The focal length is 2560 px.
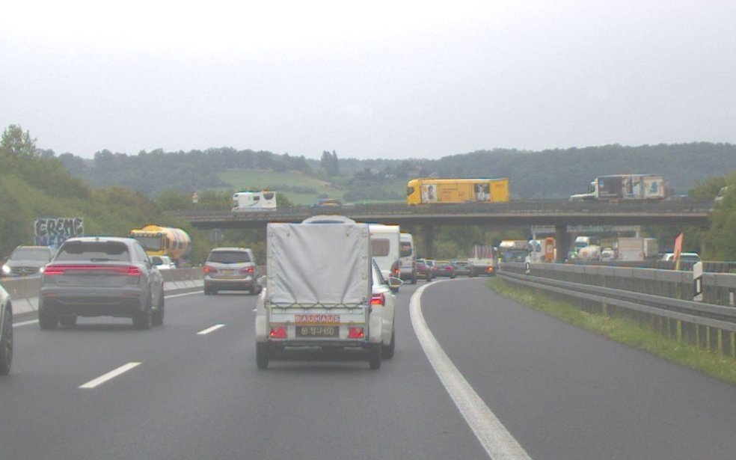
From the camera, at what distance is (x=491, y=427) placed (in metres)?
21.5

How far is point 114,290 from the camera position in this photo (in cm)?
4588

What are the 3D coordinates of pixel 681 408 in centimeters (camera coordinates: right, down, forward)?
(297, 167, 2422)

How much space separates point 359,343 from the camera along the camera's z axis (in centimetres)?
3133

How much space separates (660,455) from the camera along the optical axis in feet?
61.3

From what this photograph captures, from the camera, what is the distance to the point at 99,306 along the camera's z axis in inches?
1808

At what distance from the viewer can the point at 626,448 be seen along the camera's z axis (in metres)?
19.4

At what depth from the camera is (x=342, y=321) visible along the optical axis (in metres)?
30.4

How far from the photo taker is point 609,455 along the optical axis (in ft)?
61.0

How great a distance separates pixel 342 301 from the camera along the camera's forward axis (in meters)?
30.4
